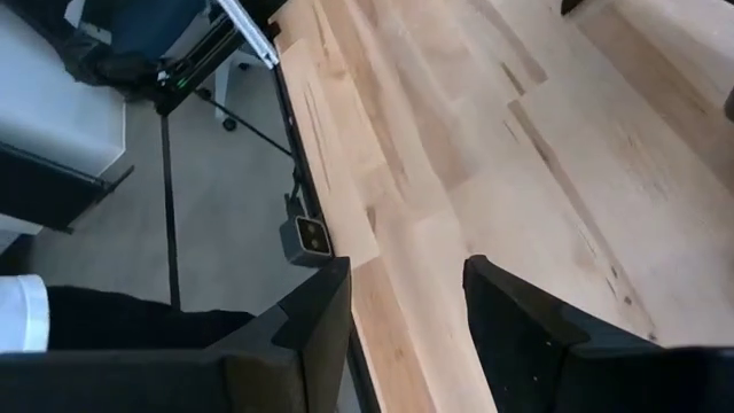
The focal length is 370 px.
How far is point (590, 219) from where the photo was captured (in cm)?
29.2

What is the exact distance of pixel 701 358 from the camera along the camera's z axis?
0.037 metres

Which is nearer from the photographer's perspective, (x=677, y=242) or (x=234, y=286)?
(x=677, y=242)

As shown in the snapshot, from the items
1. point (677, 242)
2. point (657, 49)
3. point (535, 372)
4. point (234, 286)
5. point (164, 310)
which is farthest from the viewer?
point (234, 286)

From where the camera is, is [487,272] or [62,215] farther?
[62,215]

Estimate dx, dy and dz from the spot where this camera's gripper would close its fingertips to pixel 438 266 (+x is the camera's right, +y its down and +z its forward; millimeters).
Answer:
(50, 37, 239)

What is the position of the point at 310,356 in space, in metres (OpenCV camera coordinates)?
(-0.011, 0.025, 0.062)

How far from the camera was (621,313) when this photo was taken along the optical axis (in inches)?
10.46

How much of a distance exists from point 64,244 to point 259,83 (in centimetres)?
199.0

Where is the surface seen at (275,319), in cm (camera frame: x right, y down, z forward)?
(-1.8, 2.0, 6.8)

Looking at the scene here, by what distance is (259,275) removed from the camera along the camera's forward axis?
1515mm

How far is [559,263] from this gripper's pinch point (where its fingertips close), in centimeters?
23.3

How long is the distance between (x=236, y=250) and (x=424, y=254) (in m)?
1.435

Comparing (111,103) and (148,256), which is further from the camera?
(111,103)

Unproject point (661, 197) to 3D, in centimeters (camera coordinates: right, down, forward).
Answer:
(21.2, -0.7, 27.2)

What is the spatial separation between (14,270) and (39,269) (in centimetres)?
50.6

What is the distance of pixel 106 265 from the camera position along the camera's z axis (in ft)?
7.249

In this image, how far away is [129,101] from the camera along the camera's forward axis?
2694 millimetres

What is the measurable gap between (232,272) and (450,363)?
57.67 inches

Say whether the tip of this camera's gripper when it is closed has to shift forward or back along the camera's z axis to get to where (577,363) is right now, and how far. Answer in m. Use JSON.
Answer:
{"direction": "back", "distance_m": 0.054}

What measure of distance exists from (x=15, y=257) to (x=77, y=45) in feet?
11.694

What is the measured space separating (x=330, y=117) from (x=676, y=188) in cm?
35.9

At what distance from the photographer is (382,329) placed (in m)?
0.360

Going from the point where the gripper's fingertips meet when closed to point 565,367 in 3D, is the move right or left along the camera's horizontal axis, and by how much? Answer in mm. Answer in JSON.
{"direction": "right", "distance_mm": 20}

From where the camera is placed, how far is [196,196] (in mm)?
1904

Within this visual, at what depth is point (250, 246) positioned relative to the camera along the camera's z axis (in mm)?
1591

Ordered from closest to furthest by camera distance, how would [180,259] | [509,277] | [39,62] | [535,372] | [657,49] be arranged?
[535,372]
[509,277]
[657,49]
[180,259]
[39,62]
